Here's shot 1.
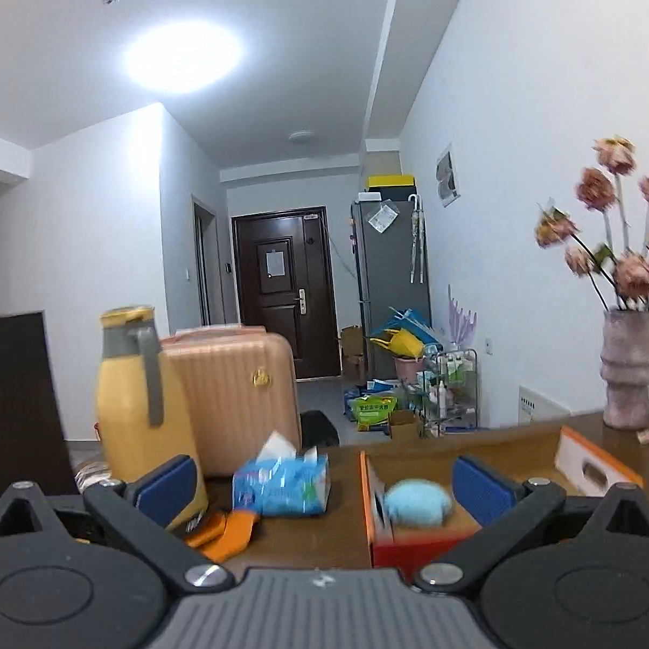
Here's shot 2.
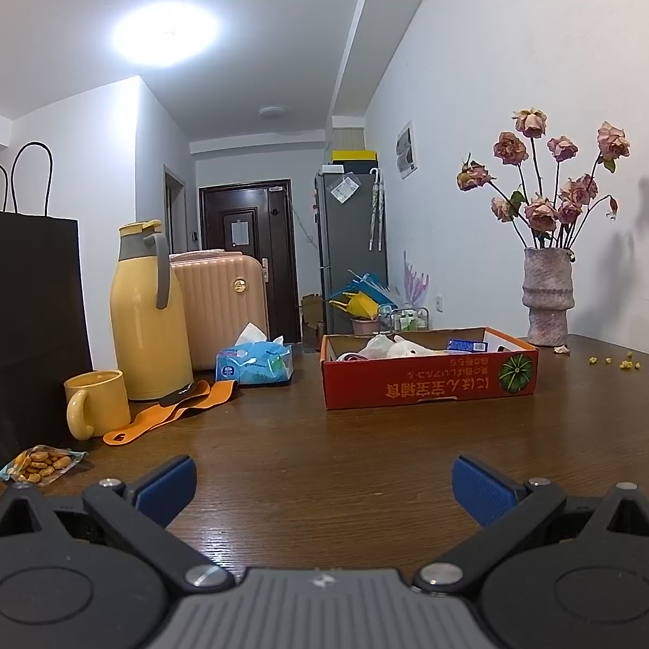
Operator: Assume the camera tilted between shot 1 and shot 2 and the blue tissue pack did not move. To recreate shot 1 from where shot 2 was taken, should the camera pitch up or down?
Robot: up
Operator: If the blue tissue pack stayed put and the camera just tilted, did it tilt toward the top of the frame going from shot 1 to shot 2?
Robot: no
